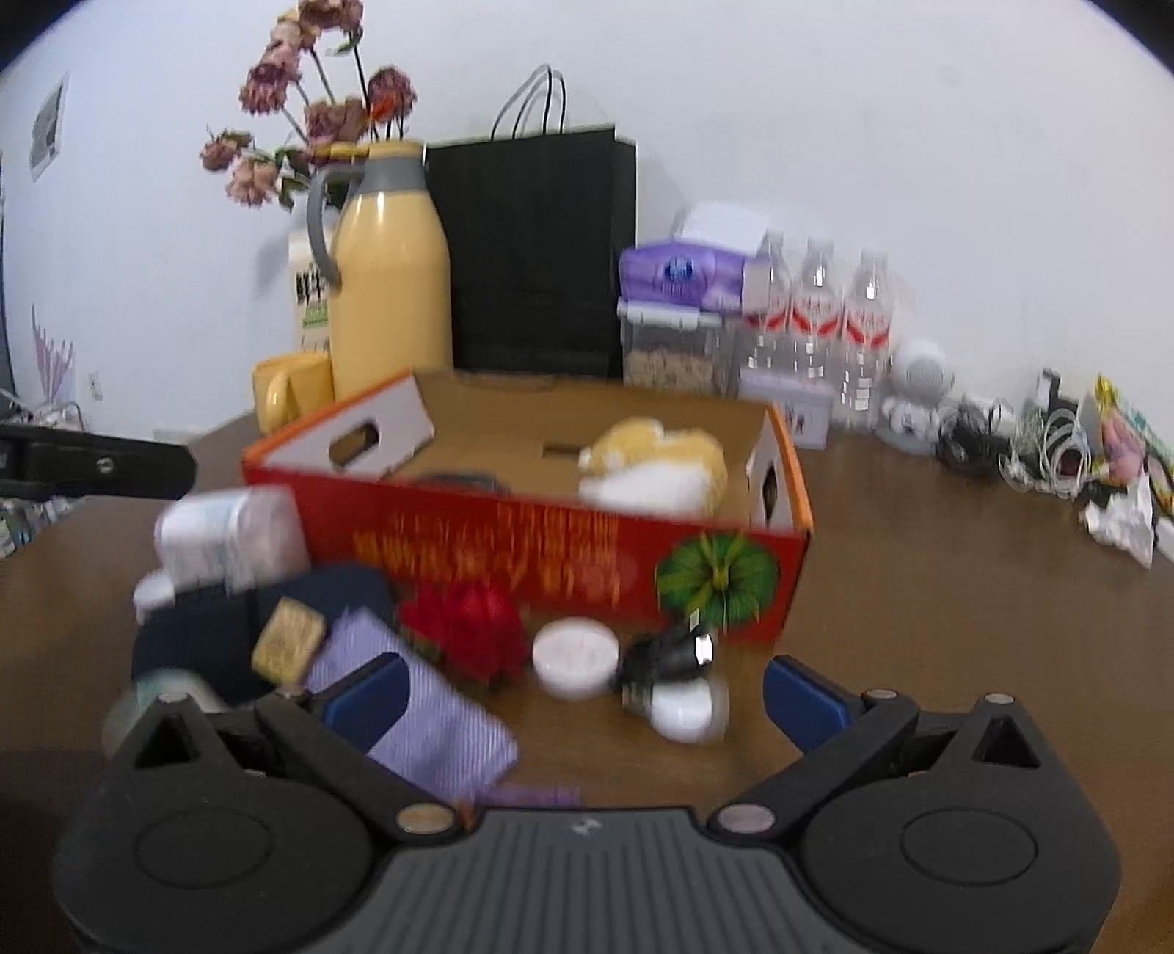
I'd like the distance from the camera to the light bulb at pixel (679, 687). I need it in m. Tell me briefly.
The light bulb at pixel (679, 687) is at a depth of 0.228 m.
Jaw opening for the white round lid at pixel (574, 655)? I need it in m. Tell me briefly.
The true width of the white round lid at pixel (574, 655) is 0.040 m.
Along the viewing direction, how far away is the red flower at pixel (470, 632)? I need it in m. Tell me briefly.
The red flower at pixel (470, 632) lies at roughly 0.227 m from the camera.
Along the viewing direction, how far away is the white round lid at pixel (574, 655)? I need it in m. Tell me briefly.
From the lens, the white round lid at pixel (574, 655) is about 0.251 m away.
